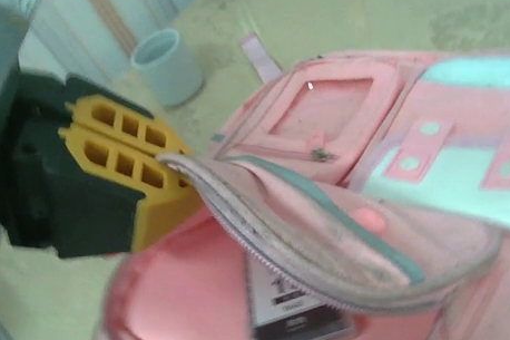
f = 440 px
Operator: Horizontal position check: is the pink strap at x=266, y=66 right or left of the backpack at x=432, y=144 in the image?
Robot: Left
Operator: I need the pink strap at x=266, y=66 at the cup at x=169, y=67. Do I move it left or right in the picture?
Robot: Left
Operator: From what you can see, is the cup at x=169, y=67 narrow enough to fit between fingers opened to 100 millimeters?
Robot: Yep
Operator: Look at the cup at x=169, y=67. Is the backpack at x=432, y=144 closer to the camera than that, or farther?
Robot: Closer
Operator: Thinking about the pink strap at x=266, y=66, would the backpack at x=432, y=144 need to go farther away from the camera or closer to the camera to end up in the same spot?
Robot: Farther
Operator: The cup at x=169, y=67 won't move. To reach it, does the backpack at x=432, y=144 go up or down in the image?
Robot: Up
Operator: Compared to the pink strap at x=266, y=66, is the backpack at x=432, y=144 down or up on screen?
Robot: Down
